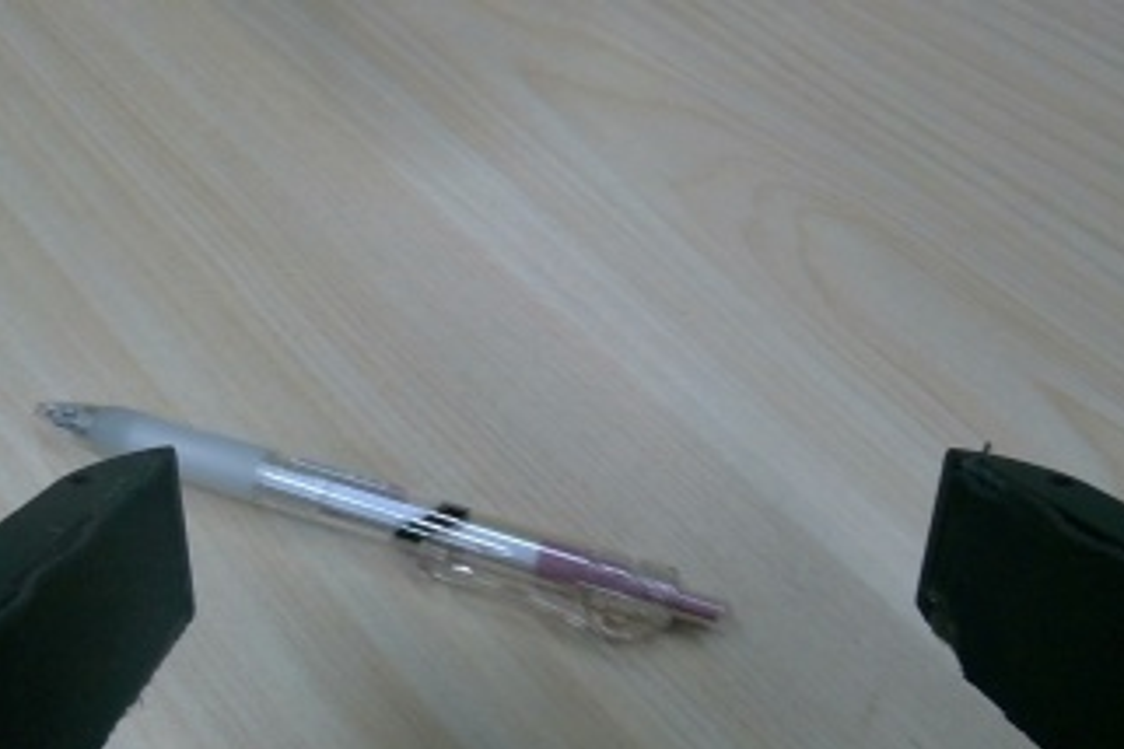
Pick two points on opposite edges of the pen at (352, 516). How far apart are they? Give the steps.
Real span: about 14.4 cm
Endpoints: (60, 429), (711, 624)
Span in pixels = sqrt((711 - 60)^2 + (624 - 429)^2) = 680 px
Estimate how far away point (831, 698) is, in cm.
14.5
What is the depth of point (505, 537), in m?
0.148
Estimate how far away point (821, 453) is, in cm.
16.7
